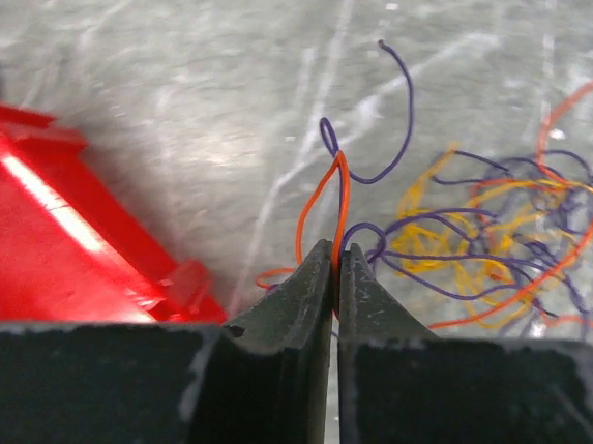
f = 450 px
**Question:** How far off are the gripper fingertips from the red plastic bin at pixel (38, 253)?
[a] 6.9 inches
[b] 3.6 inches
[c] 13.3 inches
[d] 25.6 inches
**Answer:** a

